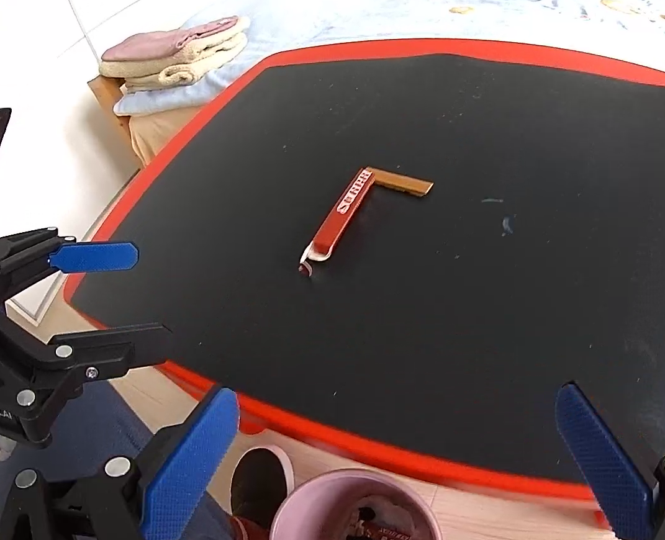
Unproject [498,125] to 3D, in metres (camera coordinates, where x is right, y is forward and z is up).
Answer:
(0.146, 0.305, 0.133)

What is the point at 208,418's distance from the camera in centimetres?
9.5

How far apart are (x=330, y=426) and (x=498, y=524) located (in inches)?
19.43

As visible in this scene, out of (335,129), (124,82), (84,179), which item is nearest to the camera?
(335,129)

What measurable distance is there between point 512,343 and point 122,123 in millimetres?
1157

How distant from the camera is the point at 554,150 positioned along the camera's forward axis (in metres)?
0.269

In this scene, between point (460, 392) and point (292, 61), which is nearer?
point (460, 392)

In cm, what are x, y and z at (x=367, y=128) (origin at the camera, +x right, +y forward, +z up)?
(3.1, 35.1, 13.7)

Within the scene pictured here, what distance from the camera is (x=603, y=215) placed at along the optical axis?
0.218 metres

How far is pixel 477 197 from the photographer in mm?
260

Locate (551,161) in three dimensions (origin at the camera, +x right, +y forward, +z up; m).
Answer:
(0.173, 0.263, 0.090)

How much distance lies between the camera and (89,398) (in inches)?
11.10

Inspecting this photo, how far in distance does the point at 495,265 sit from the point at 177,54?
0.824 metres

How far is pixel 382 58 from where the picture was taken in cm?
45.4

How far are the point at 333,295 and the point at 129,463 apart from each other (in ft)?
0.594

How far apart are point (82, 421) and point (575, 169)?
46.2cm

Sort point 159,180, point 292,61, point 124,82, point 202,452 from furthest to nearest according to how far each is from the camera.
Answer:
point 124,82 > point 292,61 > point 159,180 > point 202,452

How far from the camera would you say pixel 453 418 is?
0.174m

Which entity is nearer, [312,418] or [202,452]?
[202,452]

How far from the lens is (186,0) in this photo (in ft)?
4.616

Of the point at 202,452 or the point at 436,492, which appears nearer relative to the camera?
the point at 202,452

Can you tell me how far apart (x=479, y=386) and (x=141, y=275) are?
0.946ft

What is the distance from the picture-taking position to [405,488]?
0.377m
